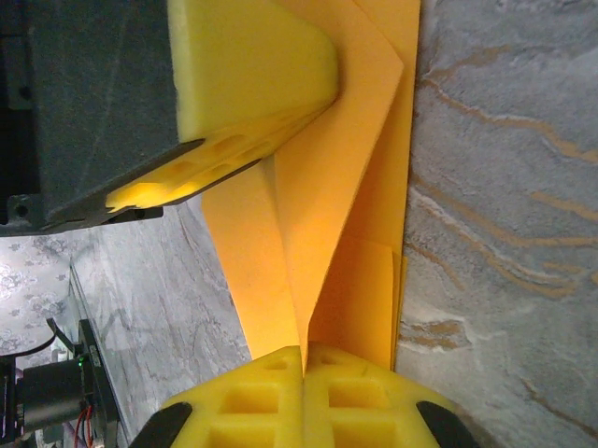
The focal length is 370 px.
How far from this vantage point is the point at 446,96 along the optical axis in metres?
0.072

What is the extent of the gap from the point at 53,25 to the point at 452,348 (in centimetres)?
10.0

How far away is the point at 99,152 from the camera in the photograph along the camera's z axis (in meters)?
0.070

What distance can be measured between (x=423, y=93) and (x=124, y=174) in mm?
62

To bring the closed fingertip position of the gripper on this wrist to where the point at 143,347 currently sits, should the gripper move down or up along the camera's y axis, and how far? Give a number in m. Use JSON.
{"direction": "down", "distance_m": 0.050}

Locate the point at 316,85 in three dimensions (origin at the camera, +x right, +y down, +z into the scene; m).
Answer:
(0.004, -0.031, 0.082)

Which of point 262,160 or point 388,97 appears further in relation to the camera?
point 262,160

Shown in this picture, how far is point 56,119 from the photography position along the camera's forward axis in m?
0.071

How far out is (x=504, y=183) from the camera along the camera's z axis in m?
0.063

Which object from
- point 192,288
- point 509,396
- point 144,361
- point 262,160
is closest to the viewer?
point 509,396

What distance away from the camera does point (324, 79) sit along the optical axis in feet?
0.273

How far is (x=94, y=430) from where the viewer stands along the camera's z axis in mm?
366

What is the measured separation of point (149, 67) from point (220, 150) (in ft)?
0.072

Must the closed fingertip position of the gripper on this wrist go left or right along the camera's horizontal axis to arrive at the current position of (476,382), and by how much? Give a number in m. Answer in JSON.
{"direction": "right", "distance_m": 0.032}

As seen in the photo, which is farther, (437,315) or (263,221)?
(263,221)

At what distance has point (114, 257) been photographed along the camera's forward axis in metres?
0.331

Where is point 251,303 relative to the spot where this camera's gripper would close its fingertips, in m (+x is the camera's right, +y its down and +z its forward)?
(-0.018, -0.007, 0.037)

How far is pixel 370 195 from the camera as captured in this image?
8.4cm

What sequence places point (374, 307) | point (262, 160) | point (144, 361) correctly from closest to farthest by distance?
point (374, 307)
point (262, 160)
point (144, 361)

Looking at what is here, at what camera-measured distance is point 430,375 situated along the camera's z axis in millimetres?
75

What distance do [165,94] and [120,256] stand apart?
0.924ft

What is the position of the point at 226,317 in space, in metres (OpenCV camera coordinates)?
(-0.030, 0.038, 0.149)

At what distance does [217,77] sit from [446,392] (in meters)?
0.076

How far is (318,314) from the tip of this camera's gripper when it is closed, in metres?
0.013

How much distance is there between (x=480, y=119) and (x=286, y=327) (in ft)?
0.261

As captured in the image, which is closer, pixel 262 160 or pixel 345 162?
pixel 345 162

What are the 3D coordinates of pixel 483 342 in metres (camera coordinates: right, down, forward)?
(0.033, 0.021, 0.066)
